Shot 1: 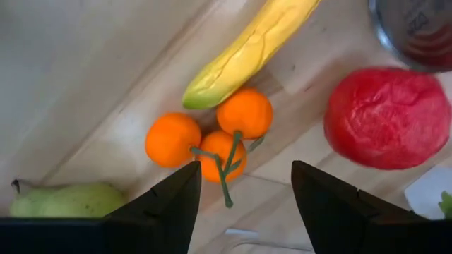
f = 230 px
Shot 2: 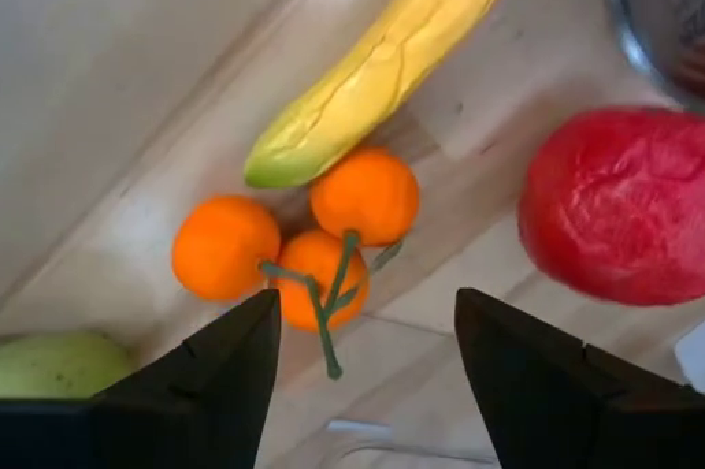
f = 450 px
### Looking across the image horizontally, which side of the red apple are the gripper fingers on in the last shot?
left

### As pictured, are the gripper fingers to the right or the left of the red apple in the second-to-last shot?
left

